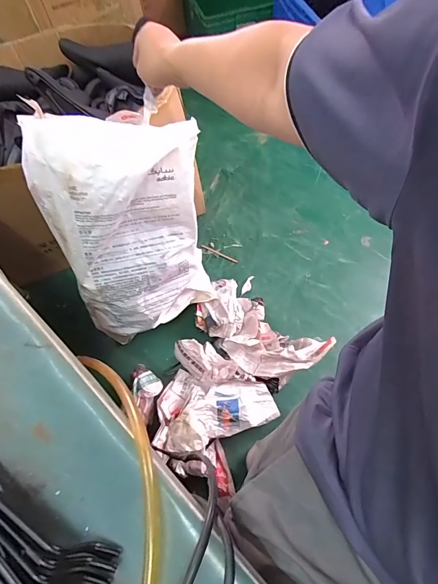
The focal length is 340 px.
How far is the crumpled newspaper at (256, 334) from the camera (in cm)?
106.3
